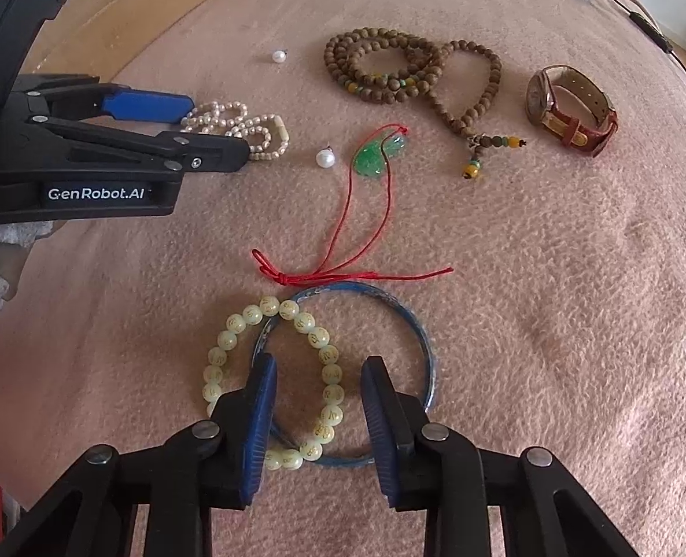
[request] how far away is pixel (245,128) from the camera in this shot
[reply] 176 millimeters.
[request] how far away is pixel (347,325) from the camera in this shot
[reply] 137 millimeters.
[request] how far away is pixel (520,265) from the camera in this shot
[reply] 140 millimeters.
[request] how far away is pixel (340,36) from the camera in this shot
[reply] 195 millimeters.
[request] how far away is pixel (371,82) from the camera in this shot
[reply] 171 millimeters.
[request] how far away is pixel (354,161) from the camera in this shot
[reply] 162 millimeters.
